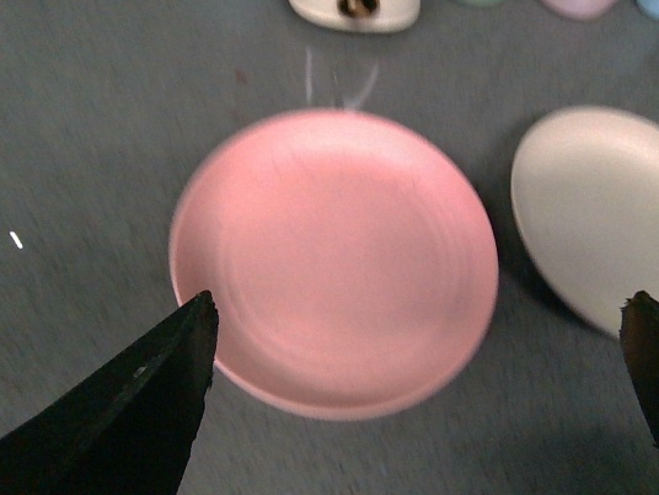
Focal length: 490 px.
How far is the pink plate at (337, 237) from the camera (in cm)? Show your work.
Actual span ≈ 22.7 cm
Edge pixels: (254, 125), (418, 400)
Span in the image = √((418 − 254)² + (400 − 125)²) = 320 px
Depth = focal length × actual span ÷ span in the image = 490 × 22.7 ÷ 320 = 34.8 cm
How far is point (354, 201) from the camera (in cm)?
38.8
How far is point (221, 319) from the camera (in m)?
0.32
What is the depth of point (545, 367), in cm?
34.4
